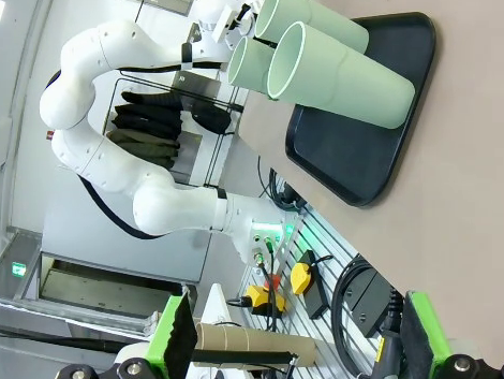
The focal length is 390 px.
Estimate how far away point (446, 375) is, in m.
0.089
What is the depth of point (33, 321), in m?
2.998
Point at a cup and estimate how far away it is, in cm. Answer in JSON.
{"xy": [315, 72], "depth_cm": 37.3}
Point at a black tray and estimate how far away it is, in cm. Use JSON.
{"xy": [349, 155], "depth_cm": 54.9}
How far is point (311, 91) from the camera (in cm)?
38.7
